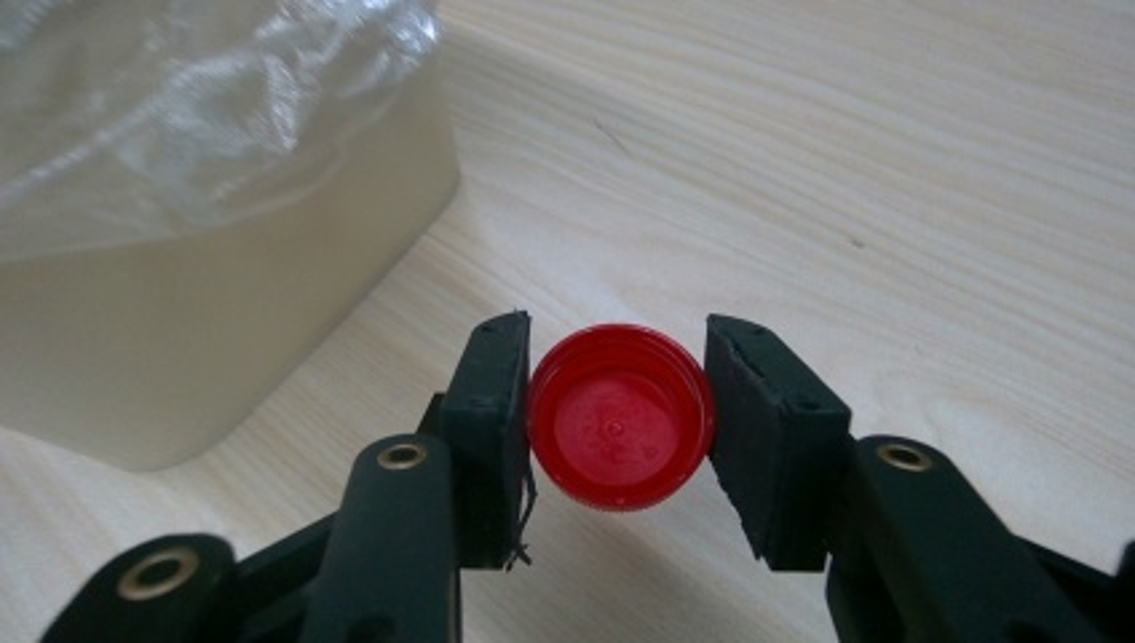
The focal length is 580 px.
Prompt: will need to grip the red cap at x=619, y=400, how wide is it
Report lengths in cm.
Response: 2.9

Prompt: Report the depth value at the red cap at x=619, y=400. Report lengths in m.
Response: 0.094

